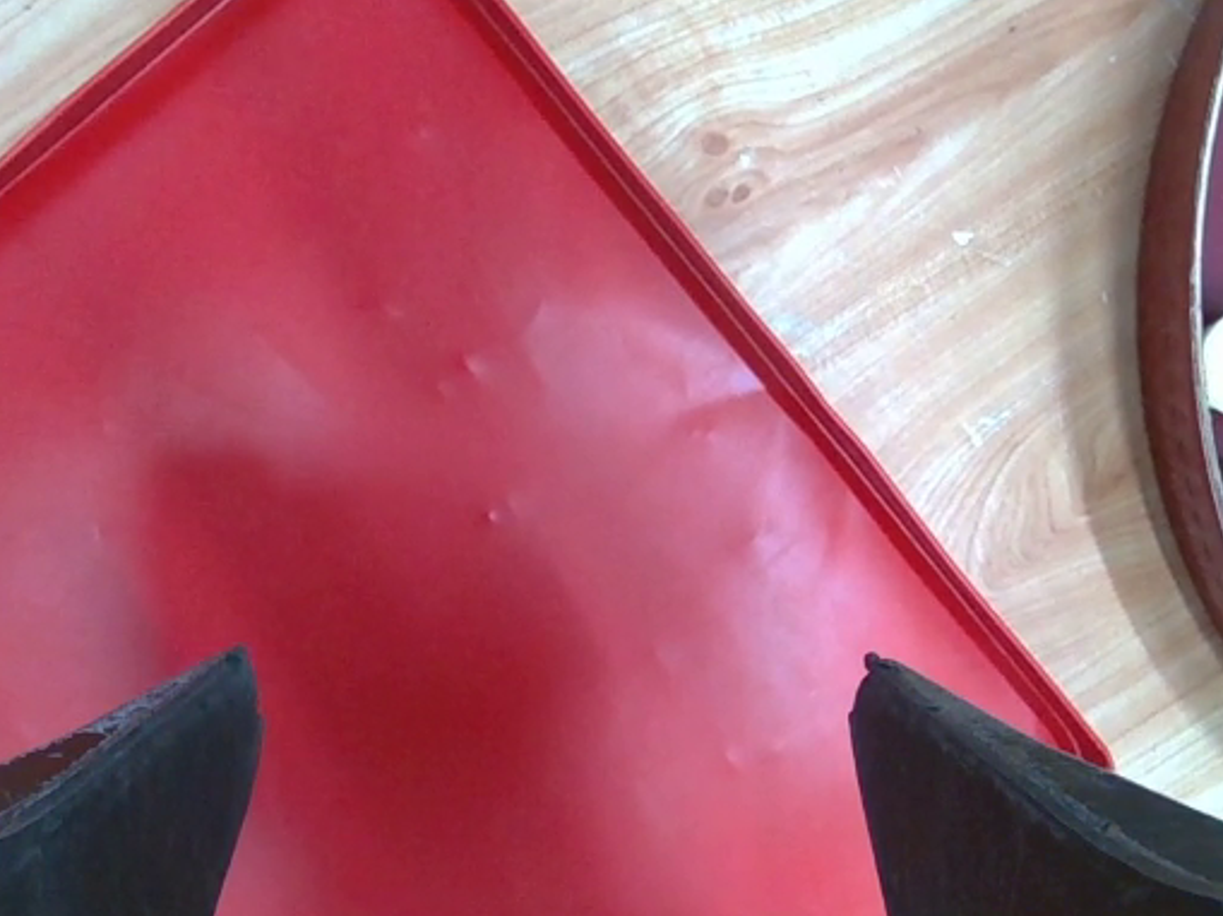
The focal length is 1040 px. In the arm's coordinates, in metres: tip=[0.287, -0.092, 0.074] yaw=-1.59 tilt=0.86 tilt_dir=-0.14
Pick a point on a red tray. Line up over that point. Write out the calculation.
Red tray: pixel (315, 388)
Going straight down, the gripper lands at: (512, 627)
Offset right in the image ≈ -0.040 m
Offset up in the image ≈ 0.047 m
Image right, in the arm's axes = (cos(yaw), sin(yaw)) = (cos(-1.59), sin(-1.59)) = (-0.019, -1.000)
Image up, in the arm's axes = (-sin(yaw), cos(yaw)) = (1.000, -0.019)
Move = offset right × image right + offset up × image up = -0.040 × (-0.019, -1.000) + 0.047 × (1.000, -0.019) = (0.048, 0.039) m
New position = tip + move = (0.287, -0.092) + (0.048, 0.039) = (0.335, -0.053) m
Length of the move = √(0.048² + 0.039²) = 0.062 m
Already lined up (within 0.02 m)? 0.062 ≥ 0.02, so no
